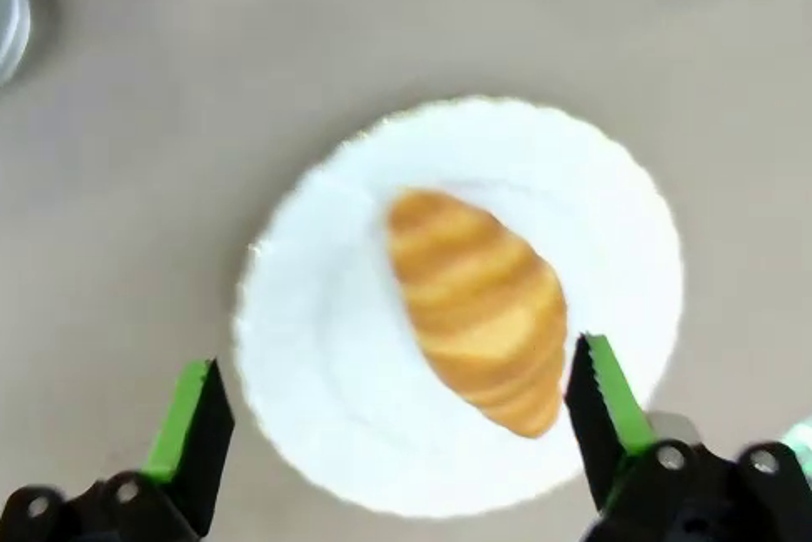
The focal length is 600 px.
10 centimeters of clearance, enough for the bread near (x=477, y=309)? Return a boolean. True
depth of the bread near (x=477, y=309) 0.241 meters
